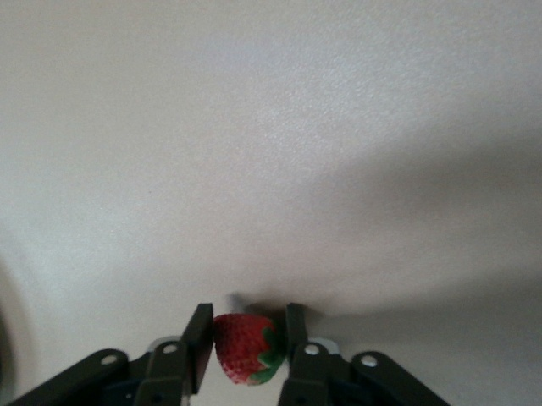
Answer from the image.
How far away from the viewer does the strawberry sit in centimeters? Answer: 14.0
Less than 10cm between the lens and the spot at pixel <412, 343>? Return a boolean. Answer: false
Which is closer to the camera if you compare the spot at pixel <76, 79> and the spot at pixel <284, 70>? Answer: spot at pixel <284, 70>
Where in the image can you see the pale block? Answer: not visible
